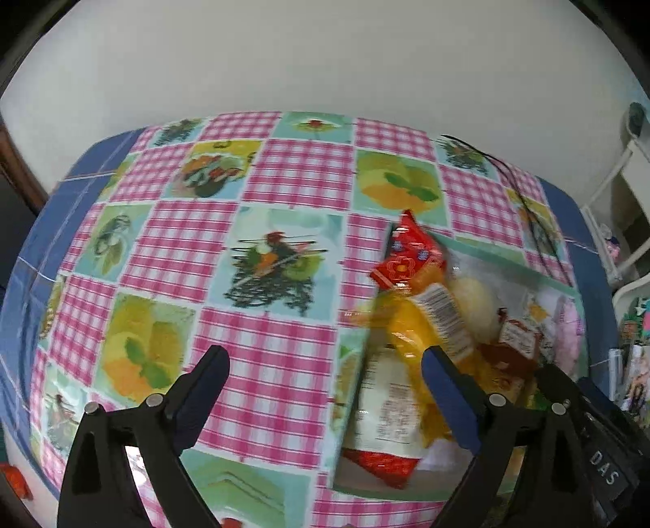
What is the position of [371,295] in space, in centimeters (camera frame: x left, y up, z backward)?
(-4.2, -1.5, -22.2)

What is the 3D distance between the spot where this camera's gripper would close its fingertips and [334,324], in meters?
0.079

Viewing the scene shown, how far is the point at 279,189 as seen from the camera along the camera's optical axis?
0.885 ft

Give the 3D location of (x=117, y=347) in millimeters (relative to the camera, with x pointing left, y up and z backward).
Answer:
(211, -70, -183)

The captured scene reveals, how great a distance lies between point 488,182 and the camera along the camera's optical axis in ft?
0.989

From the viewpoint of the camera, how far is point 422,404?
0.147 metres

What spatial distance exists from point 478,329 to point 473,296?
0.028 m

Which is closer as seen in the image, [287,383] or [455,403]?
[455,403]

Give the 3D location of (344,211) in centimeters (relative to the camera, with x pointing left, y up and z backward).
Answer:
(-2.2, 7.3, -26.0)

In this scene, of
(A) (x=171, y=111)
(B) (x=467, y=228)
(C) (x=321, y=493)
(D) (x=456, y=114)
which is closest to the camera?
(C) (x=321, y=493)

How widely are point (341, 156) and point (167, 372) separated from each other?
314mm

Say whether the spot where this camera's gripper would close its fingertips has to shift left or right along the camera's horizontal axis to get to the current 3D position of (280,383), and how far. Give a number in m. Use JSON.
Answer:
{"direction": "left", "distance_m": 0.035}

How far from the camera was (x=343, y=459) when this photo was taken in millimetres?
157

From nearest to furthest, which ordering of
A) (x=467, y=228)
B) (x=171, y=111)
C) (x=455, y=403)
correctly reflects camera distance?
(x=455, y=403) → (x=467, y=228) → (x=171, y=111)

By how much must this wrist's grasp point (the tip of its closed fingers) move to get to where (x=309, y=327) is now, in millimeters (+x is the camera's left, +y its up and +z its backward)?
(12, -6, -76)

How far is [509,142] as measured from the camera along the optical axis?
0.319 meters

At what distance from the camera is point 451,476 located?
0.145 metres

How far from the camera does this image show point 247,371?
7.40 inches

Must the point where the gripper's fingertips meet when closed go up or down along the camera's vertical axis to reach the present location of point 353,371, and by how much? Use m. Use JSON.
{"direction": "down", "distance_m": 0.040}

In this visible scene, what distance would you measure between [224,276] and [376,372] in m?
0.160

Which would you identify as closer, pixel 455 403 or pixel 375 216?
pixel 455 403

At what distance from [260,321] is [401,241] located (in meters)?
0.140

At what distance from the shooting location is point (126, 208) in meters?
0.260

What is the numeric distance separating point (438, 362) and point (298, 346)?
0.129 meters

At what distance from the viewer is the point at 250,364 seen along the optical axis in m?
0.190

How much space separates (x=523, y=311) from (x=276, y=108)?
467 mm

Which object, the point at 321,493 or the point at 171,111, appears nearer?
the point at 321,493
